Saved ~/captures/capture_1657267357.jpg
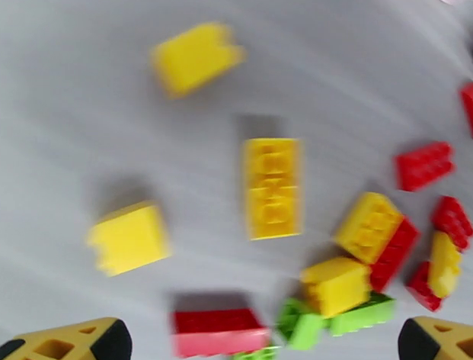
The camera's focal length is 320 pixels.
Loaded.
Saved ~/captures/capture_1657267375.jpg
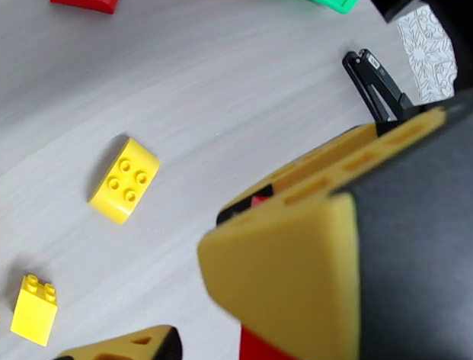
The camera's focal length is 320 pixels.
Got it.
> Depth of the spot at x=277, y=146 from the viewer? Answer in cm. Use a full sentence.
The photo places the spot at x=277, y=146 at a depth of 33.6 centimetres.
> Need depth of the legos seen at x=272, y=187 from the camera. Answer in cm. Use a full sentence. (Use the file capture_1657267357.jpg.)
The distance between the lens and the legos seen at x=272, y=187 is 20.6 centimetres.
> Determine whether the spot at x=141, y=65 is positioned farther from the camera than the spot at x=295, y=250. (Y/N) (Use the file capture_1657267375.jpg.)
Y
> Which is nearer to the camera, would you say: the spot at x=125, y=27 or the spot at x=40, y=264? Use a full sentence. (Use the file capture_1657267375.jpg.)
Of the spot at x=40, y=264 and the spot at x=125, y=27, the one nearer the lens is the spot at x=40, y=264.
